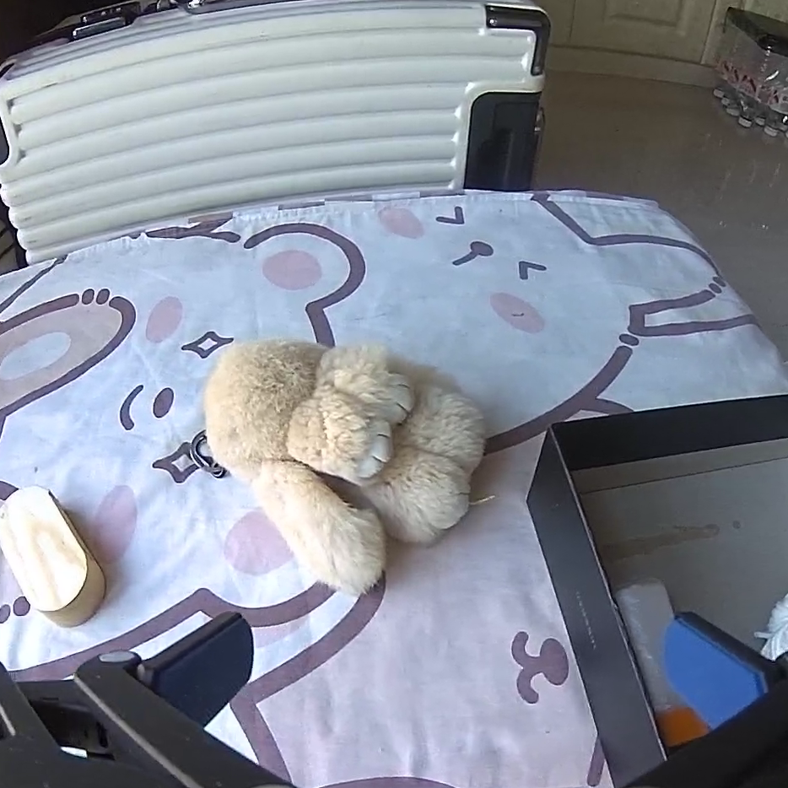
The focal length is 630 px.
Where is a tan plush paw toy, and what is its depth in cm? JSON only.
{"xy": [342, 465], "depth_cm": 29.5}
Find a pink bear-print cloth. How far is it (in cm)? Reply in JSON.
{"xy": [461, 279], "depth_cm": 46.4}
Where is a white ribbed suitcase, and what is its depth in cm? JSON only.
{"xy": [258, 110], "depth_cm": 42.5}
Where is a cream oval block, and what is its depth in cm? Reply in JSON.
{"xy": [47, 558], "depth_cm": 29.2}
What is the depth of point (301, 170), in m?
0.48
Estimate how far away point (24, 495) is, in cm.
31.2
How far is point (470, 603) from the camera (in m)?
0.32
